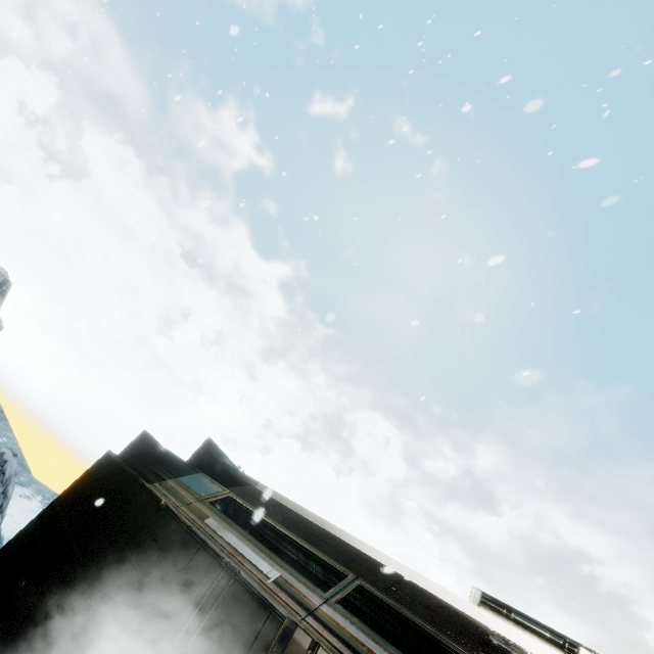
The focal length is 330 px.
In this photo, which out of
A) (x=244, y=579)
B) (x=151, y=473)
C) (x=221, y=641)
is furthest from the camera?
(x=151, y=473)

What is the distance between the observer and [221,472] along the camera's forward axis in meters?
10.2

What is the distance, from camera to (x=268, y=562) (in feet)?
17.2

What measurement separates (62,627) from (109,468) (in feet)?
11.3

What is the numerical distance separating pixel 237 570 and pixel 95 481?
5318 millimetres

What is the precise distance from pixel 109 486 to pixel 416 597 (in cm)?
687

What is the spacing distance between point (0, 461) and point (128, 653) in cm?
1136

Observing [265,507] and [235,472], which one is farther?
[235,472]

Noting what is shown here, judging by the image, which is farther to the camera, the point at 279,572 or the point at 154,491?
the point at 154,491

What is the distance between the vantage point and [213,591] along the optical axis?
15.2 ft

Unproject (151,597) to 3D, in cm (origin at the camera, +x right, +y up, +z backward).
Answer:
(-265, -408, -494)

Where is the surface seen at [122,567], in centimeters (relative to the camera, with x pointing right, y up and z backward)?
(-350, -411, -558)

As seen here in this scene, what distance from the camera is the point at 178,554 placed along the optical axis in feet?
17.6

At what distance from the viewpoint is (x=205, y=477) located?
8125 mm

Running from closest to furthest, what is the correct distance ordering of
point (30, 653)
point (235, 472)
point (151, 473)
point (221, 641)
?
point (221, 641), point (30, 653), point (151, 473), point (235, 472)

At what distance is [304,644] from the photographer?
3936 millimetres

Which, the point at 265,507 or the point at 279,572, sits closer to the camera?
the point at 279,572

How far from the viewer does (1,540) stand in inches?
456

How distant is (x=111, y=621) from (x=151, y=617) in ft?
2.49

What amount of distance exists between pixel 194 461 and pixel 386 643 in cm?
829

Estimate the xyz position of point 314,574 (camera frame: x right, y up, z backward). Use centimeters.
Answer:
(-37, -727, -959)

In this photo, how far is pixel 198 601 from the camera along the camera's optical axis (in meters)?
4.61

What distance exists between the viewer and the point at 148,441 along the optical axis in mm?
9461
